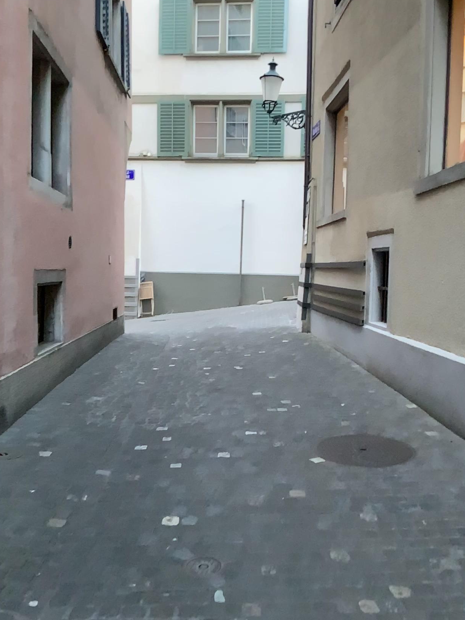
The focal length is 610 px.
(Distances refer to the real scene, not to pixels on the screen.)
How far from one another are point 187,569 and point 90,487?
1.13 m

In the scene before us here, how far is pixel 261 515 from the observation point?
10.7 ft

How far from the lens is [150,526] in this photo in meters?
3.16

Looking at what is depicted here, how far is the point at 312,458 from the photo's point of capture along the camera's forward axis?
413cm

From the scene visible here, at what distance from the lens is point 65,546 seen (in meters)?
2.93

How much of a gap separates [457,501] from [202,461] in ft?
5.40

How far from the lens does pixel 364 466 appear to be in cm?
394

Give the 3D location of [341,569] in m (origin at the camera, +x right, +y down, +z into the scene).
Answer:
(0.49, 1.16, 2.71)

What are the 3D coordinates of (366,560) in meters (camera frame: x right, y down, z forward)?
(0.62, 1.15, 2.78)

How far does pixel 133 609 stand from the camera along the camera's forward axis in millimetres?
2434

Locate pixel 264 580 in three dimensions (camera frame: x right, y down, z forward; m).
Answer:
(0.14, 1.17, 2.63)

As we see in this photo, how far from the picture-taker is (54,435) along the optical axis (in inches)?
180

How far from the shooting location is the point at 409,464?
3.95 metres

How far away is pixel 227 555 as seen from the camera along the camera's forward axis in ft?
9.39
